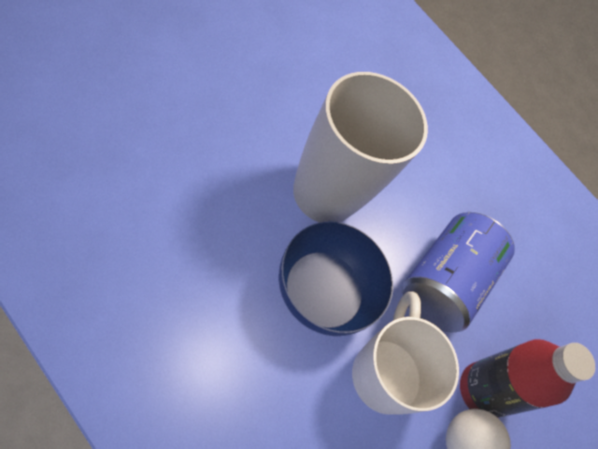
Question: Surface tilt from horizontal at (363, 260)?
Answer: 63 degrees

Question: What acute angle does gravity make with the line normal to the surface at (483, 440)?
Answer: 22 degrees

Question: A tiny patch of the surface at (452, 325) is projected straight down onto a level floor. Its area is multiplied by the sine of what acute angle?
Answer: 0 degrees

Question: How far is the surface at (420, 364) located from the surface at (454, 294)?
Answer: 8.2 centimeters

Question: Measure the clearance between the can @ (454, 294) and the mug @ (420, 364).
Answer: 0.5 centimeters

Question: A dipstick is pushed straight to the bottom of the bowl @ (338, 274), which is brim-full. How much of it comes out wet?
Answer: 4.2 centimeters

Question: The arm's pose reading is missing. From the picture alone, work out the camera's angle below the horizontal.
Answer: 60 degrees

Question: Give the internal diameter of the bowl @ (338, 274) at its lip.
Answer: 10.8 centimeters

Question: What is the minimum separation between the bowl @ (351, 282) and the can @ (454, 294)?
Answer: 2.0 centimeters

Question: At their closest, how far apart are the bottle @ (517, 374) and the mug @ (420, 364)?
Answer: 3.9 centimeters

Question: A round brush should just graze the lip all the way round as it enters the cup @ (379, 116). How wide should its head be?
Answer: 8.9 centimeters

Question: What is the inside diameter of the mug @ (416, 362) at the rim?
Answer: 7.7 centimeters

